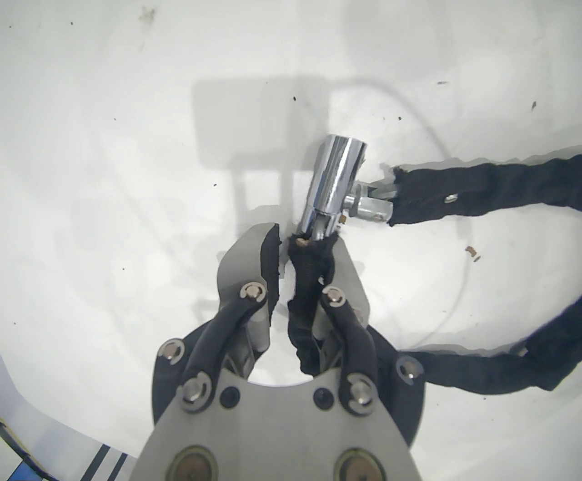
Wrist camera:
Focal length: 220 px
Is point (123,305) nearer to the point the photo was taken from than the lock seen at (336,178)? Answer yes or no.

no

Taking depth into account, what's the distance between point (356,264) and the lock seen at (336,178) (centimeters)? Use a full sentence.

The direct distance between point (356,264) and the lock seen at (336,178) works out to 5.7 centimeters.

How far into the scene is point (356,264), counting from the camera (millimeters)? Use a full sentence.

The depth of point (356,264) is 129 millimeters.

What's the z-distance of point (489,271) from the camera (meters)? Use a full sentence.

The distance from the camera to point (489,271) is 0.121 meters.

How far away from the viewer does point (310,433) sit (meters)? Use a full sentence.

From the viewpoint of this photo, point (310,433) is 0.051 meters away.

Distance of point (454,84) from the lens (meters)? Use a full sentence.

Seen from the camera, point (454,84) lies at a depth of 0.088 meters.

